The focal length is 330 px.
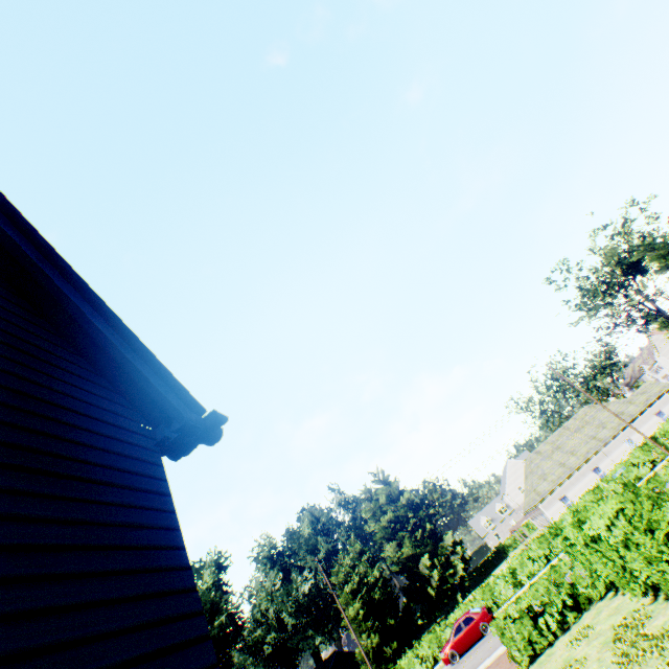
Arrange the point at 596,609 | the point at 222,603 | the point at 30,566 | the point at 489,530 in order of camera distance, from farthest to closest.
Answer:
1. the point at 489,530
2. the point at 222,603
3. the point at 596,609
4. the point at 30,566

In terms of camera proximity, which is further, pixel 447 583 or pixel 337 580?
pixel 447 583

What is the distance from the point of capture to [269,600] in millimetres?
58406

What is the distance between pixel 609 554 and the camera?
12.3 m

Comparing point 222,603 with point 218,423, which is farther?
point 222,603

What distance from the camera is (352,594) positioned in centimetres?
4141

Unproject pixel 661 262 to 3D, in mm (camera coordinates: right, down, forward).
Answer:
(20233, -4435, 20719)

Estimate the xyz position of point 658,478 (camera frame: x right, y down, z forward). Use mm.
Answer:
(15535, 6902, 16062)

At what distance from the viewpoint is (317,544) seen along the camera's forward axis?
62000 mm

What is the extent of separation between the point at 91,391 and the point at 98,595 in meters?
1.80

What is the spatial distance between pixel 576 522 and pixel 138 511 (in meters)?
15.5

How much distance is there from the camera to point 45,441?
2.38 meters

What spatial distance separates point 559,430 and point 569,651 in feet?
127

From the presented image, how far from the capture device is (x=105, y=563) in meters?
2.15

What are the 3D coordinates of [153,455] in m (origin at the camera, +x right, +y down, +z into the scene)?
(-1.80, 1.20, 3.33)

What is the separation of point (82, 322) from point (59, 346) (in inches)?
13.1

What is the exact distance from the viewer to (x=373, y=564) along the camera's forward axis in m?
55.4

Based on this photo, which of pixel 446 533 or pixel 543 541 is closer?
pixel 543 541

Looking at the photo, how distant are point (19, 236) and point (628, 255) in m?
57.5

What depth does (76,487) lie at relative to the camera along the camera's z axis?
235cm

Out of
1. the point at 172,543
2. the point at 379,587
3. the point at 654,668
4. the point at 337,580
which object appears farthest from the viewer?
the point at 379,587

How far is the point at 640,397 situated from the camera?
4081 cm

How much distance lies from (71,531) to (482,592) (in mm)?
36808
